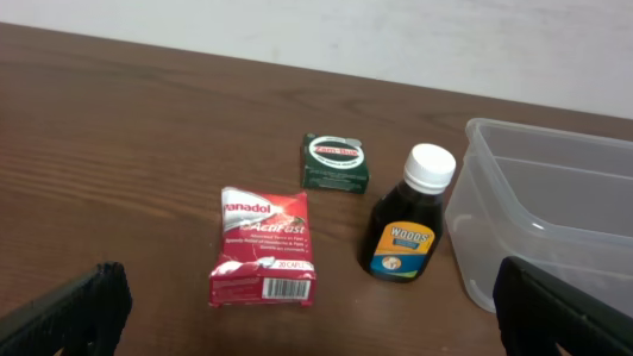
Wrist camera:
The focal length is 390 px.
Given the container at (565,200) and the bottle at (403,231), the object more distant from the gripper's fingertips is the container.
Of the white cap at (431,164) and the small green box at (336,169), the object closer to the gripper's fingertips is the white cap.
